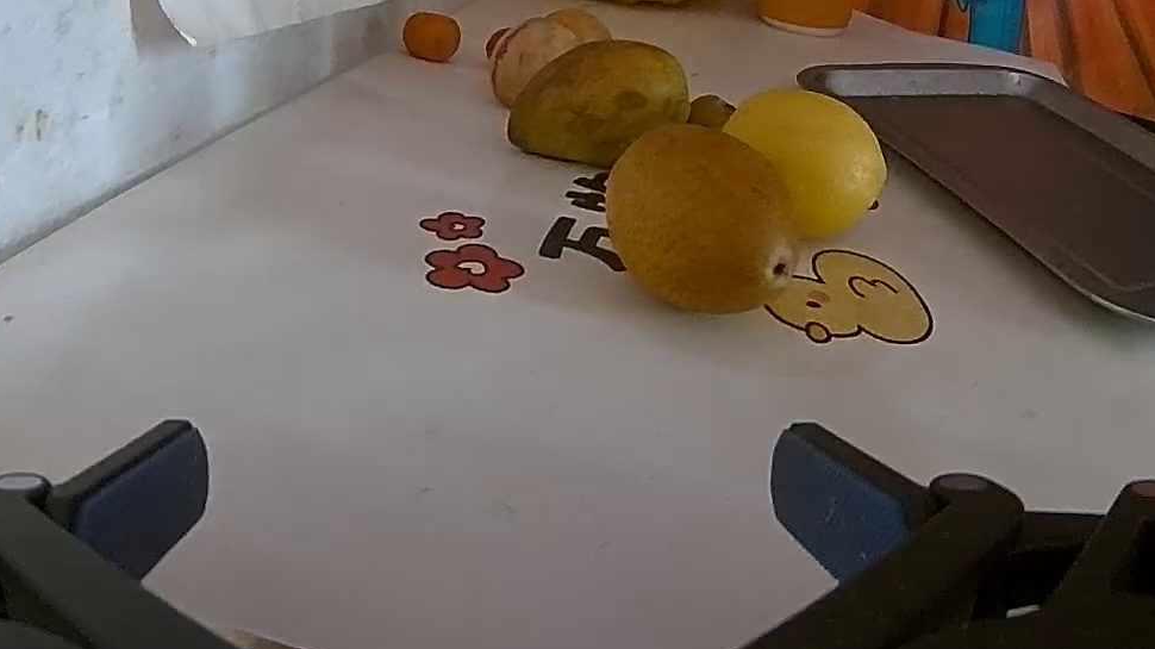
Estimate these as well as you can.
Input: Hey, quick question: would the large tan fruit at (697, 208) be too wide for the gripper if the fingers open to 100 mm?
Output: No
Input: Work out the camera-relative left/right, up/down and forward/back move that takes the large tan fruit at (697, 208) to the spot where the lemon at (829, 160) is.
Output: 62 mm right / 18 mm up / 53 mm forward
